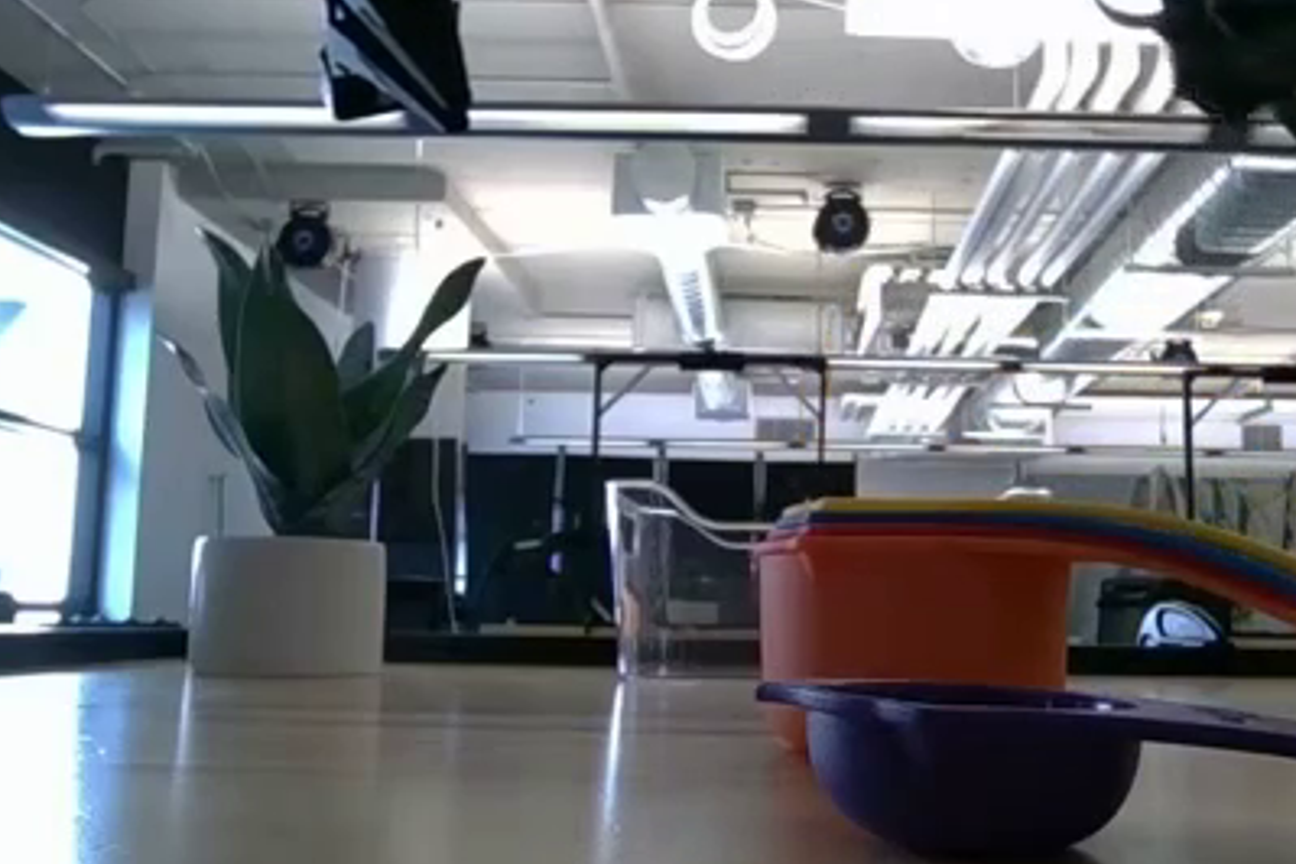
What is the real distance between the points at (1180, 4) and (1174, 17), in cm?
0.4
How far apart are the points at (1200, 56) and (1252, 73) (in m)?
0.024
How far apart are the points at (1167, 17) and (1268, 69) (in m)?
0.046
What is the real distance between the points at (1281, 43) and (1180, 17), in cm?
3.6
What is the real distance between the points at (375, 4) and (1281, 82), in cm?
34.4
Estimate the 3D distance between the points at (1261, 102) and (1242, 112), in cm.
0.7
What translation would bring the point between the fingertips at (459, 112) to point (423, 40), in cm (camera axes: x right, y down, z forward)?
-1.1, -2.4, -1.3
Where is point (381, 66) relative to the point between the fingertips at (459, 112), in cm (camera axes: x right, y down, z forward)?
-3.5, -2.2, 0.7
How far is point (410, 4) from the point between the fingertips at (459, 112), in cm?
4.4
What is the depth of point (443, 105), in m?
0.449
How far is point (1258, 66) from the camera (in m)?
0.355
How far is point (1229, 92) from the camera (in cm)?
37.1
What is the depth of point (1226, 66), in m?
0.354
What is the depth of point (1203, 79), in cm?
36.1
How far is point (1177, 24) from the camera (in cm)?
34.0
